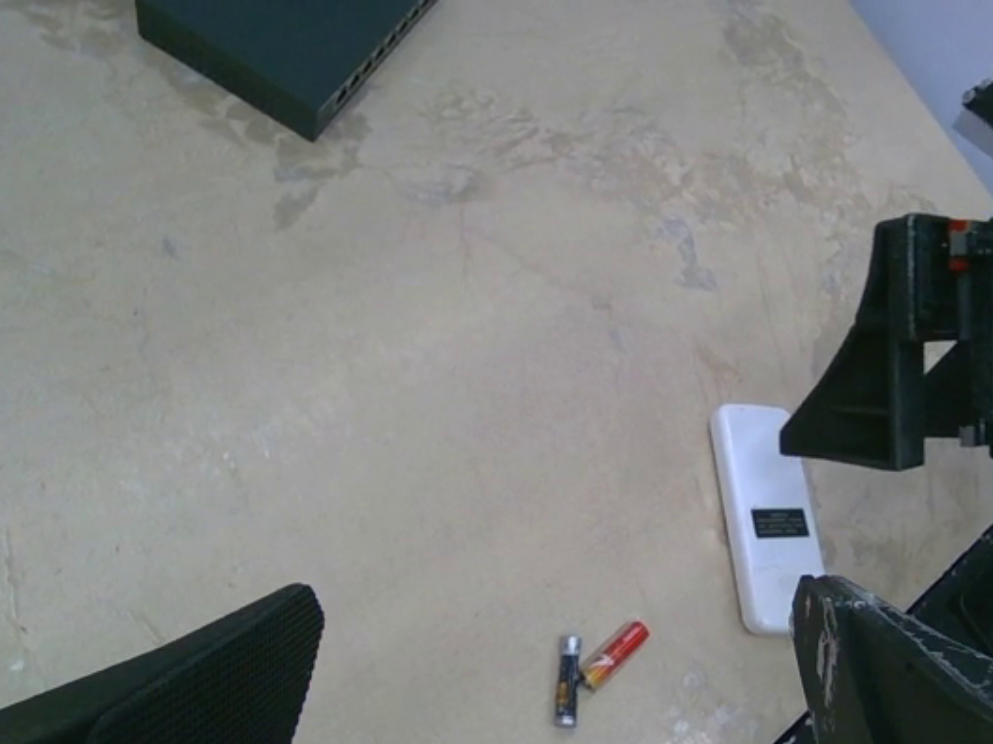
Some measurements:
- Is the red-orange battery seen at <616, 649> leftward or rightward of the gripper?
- Right
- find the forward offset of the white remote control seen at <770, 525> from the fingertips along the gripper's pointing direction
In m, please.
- About 0.192 metres
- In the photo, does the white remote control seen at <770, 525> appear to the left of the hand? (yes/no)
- No
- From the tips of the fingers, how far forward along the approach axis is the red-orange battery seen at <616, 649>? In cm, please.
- About 11.3 centimetres
